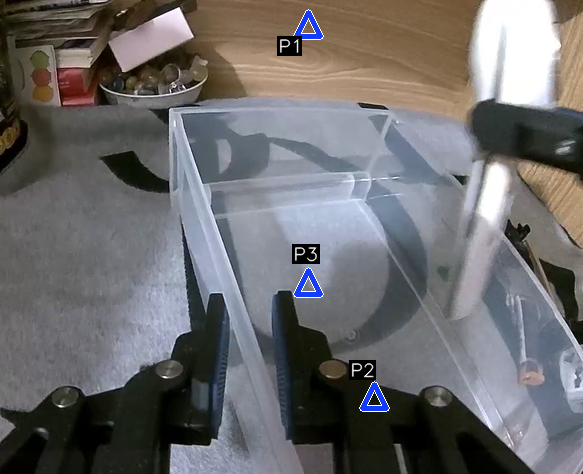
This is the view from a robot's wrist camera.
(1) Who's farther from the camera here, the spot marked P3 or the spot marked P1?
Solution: the spot marked P1
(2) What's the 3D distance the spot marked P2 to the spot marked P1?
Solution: around 39.8 cm
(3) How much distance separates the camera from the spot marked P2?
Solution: around 7.2 cm
